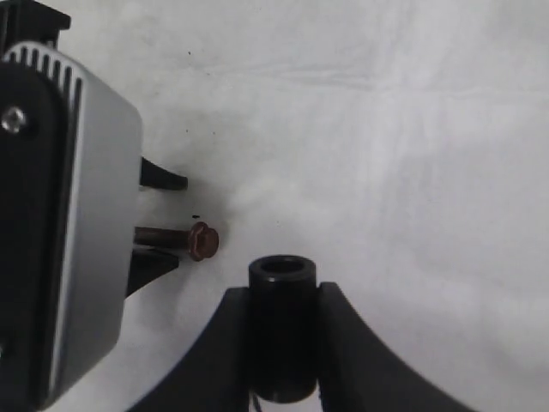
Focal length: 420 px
A string stretched from the black sleeve @ (282, 330) to pixel (339, 299) would measure 1.6 cm.
The z-distance from the camera to pixel (204, 58) is 23.3 cm.
For the black sleeve @ (282, 330) versus pixel (151, 359), closer to the camera is the black sleeve @ (282, 330).
The distance from pixel (151, 359) to pixel (204, 58) is 17.2 cm.
In this photo, of pixel (508, 280) and pixel (346, 377), the one closer to the camera is pixel (346, 377).
Looking through the camera, pixel (339, 299) is about 10.3 cm away.
